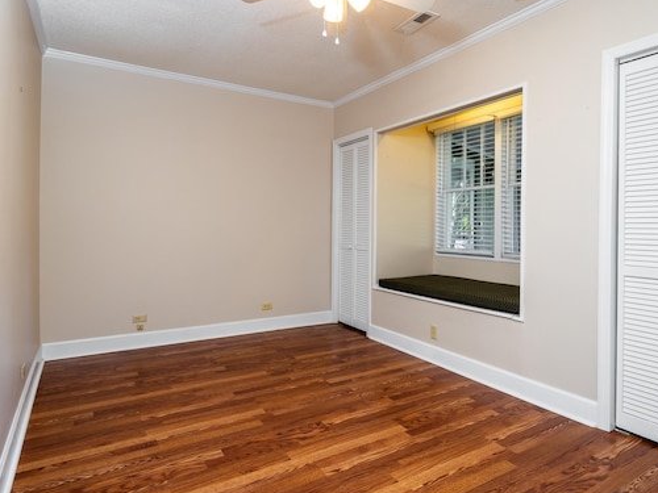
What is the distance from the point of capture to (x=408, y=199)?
4672 mm

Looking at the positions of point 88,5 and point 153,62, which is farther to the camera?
point 153,62

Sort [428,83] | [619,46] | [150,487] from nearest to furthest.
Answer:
[150,487] → [619,46] → [428,83]

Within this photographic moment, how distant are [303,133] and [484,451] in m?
3.87

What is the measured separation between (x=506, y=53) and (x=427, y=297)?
211 centimetres

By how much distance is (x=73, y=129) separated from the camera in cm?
377

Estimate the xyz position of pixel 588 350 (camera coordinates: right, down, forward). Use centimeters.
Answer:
(163, 65, 255)

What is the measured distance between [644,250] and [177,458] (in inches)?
111

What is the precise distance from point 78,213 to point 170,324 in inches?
53.8

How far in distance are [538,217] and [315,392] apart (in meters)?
2.04

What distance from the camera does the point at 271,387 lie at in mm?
3166

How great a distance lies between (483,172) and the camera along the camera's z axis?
14.3ft

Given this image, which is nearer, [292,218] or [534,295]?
[534,295]

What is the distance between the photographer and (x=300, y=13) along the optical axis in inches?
116

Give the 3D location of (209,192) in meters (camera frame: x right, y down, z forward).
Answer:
(-1.28, -0.58, 4.43)

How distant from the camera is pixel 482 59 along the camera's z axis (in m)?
3.19

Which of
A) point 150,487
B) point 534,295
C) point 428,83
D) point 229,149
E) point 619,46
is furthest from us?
point 229,149

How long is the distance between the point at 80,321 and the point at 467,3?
13.6ft

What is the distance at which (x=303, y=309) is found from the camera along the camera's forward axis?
5.02 metres

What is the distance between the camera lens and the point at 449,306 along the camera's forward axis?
11.6 feet

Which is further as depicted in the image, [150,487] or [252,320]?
[252,320]

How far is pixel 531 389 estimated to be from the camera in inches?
114

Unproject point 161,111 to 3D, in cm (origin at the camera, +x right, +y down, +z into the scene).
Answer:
(-169, -137, 415)
